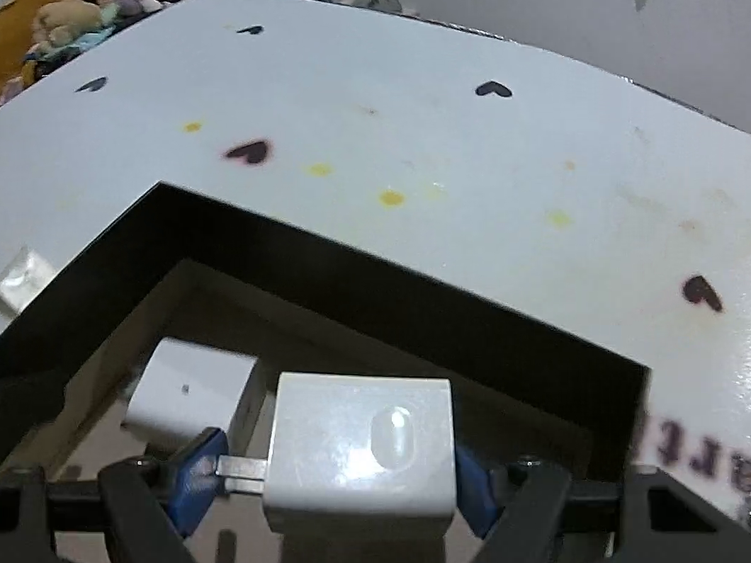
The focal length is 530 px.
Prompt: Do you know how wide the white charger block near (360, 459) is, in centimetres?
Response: 4.4

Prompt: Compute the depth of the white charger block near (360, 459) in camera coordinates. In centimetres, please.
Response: 12.0

